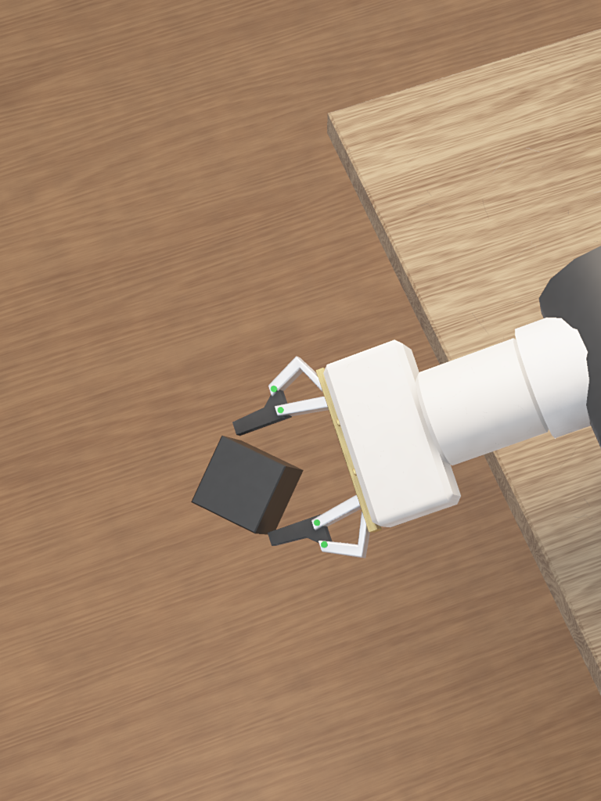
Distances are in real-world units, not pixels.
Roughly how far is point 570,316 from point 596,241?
28.1 cm

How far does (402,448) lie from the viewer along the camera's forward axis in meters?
1.097

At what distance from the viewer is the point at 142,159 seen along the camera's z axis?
2399mm

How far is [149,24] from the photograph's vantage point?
8.242 ft

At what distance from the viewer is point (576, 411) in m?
1.069

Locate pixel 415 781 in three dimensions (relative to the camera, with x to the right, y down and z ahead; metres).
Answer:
(0.133, 0.440, 1.986)

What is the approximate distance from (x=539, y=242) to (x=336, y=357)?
3.050 ft

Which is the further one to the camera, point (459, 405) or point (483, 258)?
point (483, 258)

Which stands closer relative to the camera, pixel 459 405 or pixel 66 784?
pixel 459 405

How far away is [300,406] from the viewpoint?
112.9cm

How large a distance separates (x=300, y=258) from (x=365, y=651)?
0.564m

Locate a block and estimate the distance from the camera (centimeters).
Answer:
[246,486], 111.6 centimeters

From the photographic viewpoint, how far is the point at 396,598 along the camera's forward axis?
82.35 inches

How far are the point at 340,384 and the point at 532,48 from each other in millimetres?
1504

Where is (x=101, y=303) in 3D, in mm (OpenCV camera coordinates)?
(-265, -130, 2288)

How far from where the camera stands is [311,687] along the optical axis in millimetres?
2039

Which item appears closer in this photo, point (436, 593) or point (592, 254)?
point (592, 254)

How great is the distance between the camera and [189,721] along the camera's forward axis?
201.8 centimetres
